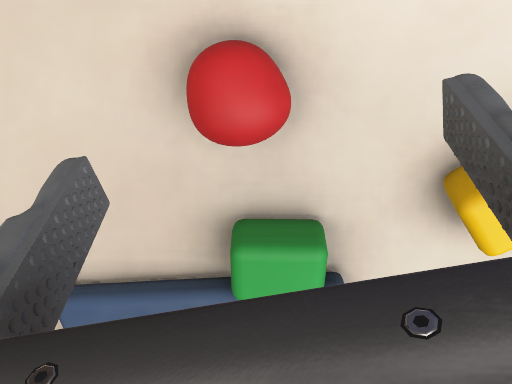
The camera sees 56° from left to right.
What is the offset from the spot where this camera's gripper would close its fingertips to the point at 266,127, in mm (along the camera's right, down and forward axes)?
(3, -15, 65)

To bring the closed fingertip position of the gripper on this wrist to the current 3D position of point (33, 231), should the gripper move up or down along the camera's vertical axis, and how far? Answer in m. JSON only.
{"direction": "down", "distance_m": 0.025}

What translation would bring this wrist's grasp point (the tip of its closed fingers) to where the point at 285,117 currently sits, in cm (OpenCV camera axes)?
(1.2, -2.0, 7.1)

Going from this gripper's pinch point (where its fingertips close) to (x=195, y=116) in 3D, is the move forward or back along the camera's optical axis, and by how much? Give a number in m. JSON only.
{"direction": "forward", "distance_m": 0.068}

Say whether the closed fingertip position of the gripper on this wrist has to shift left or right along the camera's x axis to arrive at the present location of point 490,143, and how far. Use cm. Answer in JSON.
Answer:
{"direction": "right", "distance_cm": 5.2}

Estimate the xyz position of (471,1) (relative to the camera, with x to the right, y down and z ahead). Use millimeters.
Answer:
(103, -91, 228)

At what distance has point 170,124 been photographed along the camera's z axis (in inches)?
10.52

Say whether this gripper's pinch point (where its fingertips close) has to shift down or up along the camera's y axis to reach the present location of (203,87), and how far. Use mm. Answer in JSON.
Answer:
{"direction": "up", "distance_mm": 32}

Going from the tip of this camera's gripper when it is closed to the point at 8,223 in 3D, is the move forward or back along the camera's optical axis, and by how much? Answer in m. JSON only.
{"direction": "back", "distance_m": 0.024}

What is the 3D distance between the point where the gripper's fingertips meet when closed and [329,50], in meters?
0.113

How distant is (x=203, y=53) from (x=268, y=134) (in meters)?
0.048

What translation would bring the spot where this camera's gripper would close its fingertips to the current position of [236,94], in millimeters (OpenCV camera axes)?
(-10, -28, 58)

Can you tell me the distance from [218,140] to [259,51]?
1.76 inches

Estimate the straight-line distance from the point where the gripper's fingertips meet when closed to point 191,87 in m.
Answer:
0.081

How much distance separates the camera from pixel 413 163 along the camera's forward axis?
0.280 meters

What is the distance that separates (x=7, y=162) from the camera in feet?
0.927

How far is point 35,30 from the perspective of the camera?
0.781ft

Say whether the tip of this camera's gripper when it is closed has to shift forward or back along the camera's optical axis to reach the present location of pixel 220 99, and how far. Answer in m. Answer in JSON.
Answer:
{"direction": "forward", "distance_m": 0.059}

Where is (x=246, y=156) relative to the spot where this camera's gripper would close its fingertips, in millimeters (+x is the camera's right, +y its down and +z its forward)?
(-7, -6, 127)

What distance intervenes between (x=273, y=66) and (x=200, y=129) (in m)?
0.044
